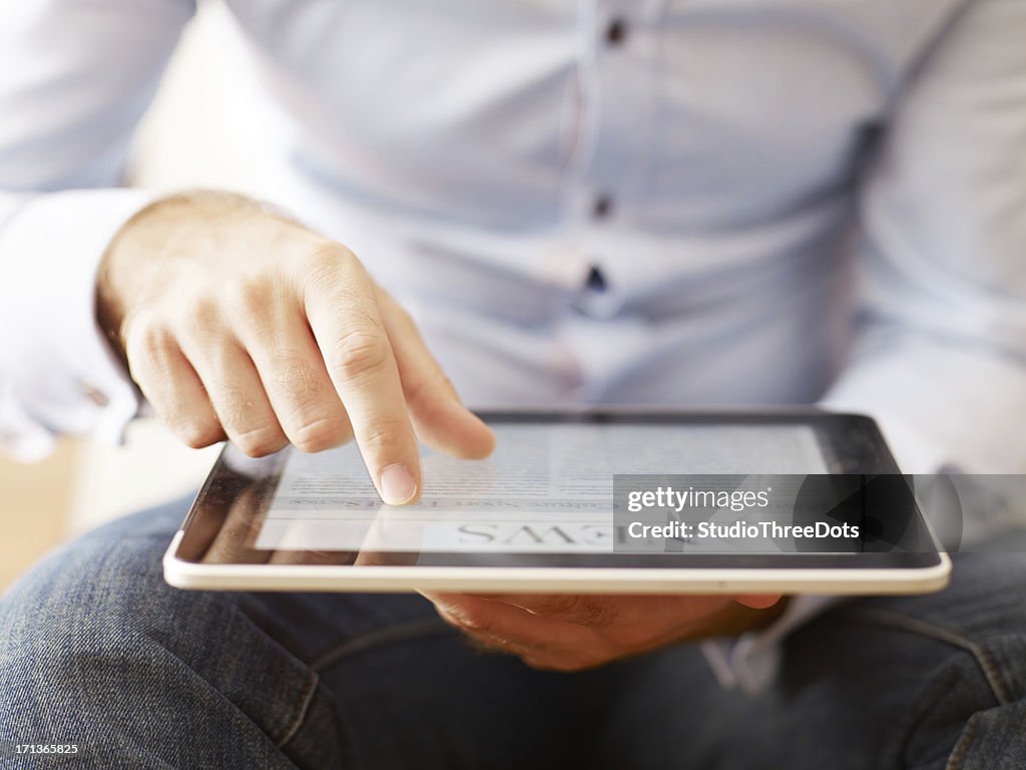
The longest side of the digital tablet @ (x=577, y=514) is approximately 238 millimetres.
